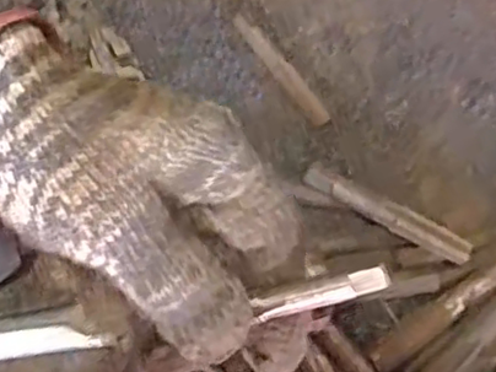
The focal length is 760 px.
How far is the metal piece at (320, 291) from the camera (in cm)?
26.9
